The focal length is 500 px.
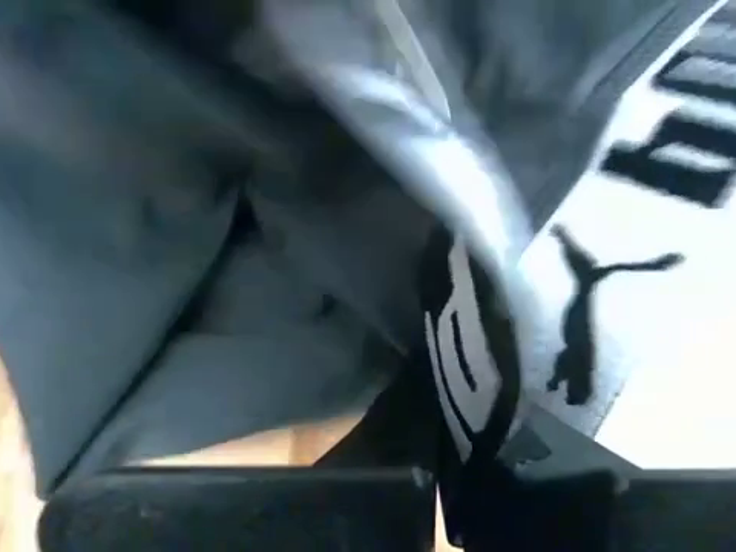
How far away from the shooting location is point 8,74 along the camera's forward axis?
0.406ft

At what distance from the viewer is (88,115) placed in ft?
0.415

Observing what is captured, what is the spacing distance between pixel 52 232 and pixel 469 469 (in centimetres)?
10.9

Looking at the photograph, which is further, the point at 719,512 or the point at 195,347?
the point at 195,347

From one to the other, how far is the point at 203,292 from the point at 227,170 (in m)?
0.032

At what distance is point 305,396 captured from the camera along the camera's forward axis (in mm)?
115

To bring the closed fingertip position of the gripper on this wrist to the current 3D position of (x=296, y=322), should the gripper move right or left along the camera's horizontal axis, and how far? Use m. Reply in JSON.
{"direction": "left", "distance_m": 0.032}

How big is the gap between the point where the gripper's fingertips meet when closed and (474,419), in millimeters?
37

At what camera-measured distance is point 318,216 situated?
126 mm

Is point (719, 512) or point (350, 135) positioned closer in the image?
point (719, 512)

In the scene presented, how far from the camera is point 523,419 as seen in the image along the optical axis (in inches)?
2.70

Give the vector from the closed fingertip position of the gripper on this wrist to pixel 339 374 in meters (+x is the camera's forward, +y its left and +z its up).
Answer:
(0.008, 0.022, -0.003)

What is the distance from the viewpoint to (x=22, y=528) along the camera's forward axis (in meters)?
0.098

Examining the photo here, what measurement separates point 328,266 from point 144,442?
0.057m

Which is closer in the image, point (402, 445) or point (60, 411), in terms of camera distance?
point (402, 445)

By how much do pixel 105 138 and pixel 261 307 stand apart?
58mm

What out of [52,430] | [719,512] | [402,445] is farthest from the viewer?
[52,430]

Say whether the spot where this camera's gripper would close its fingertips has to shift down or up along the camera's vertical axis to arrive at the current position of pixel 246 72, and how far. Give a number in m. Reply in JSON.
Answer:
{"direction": "up", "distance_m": 0.073}

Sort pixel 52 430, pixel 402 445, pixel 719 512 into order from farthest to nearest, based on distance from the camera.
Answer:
pixel 52 430, pixel 402 445, pixel 719 512

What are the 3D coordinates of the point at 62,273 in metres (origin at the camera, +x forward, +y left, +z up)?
(0.118, 0.071, 0.001)

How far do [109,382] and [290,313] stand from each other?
0.043m

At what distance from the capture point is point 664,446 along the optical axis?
0.408ft

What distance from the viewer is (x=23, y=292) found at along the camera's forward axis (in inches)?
4.49

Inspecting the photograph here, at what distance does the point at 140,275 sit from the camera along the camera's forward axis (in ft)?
0.399

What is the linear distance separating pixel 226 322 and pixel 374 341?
37 mm

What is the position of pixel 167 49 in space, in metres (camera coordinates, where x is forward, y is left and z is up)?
(0.129, 0.051, 0.058)

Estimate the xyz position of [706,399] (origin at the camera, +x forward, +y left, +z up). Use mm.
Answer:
(130, -92, -34)
